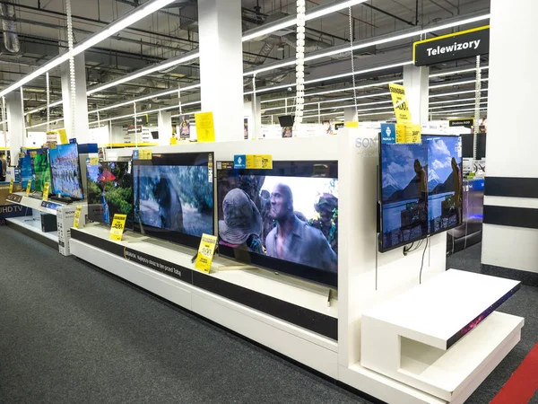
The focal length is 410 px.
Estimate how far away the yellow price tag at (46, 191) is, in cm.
659.6
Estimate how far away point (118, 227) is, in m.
4.457
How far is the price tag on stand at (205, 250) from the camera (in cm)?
322.1
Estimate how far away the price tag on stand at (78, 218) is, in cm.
535.2
